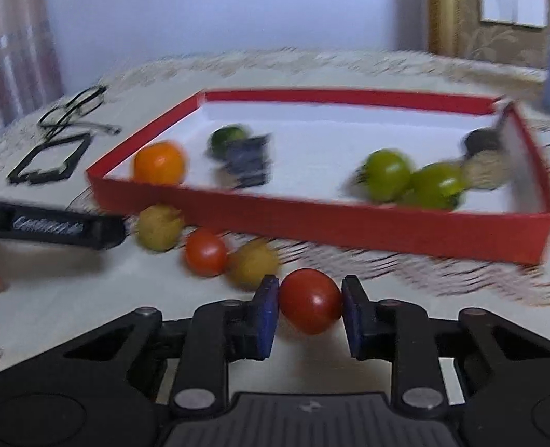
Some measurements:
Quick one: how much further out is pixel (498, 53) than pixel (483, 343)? 68.0 centimetres.
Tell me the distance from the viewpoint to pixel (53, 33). 108.7 centimetres.
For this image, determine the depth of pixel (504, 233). 17.5 centimetres.
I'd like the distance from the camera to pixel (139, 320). 9.0 centimetres.
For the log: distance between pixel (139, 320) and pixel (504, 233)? 17.3 centimetres.
